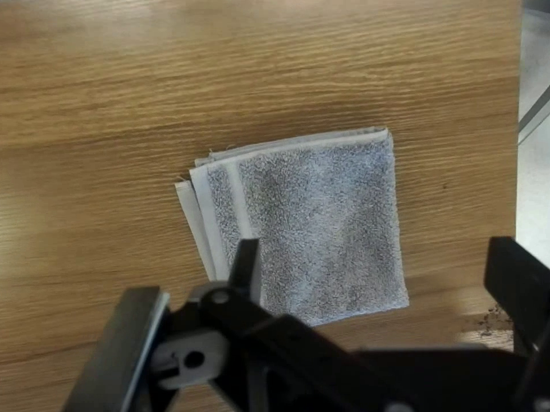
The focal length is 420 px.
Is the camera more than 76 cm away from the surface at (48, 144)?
No.

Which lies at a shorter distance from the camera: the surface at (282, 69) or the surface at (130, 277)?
The surface at (282, 69).

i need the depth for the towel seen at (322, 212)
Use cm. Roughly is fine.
About 35 cm.

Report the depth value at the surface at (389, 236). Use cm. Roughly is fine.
About 35 cm.

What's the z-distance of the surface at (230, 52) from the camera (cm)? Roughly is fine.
About 33 cm.

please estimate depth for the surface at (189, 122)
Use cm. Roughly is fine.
About 35 cm.

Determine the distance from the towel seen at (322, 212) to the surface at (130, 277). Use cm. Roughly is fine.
About 18 cm.

